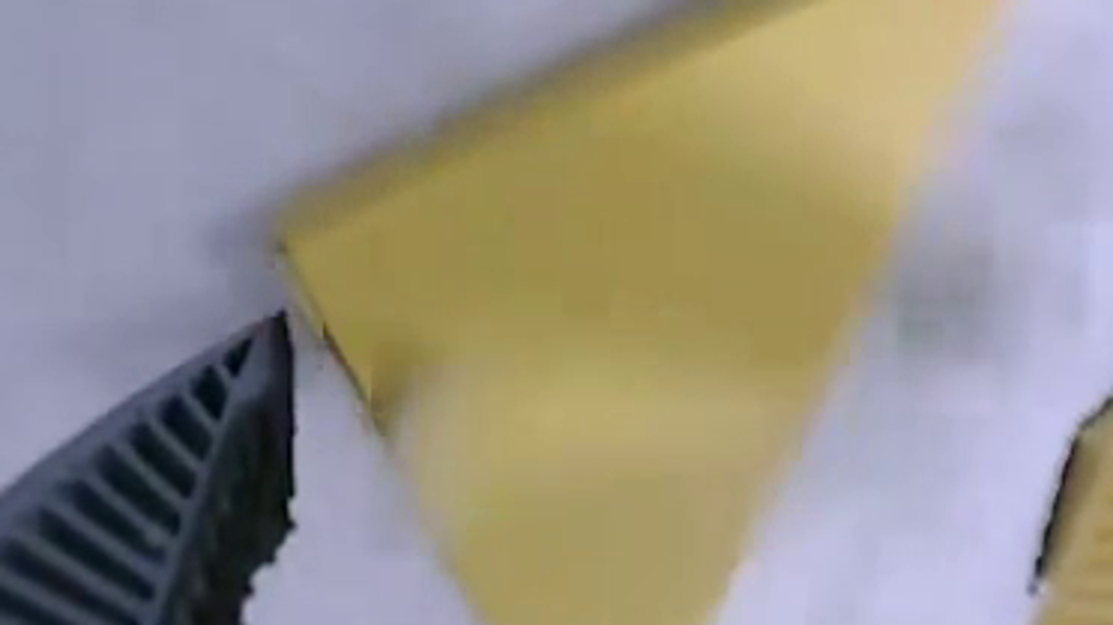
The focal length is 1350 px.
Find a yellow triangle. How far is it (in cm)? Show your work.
Location: (587, 297)
Edges: (425, 144), (837, 344)
Size in the image = sqrt((837 - 425)^2 + (344 - 144)^2) = 458 px
True size: about 4.1 cm
Depth = focal length * true size / size in the image = 1350 * 4.1 / 458 = 12.1 cm
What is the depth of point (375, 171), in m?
0.12
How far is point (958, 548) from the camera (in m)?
0.13
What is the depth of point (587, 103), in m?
0.11
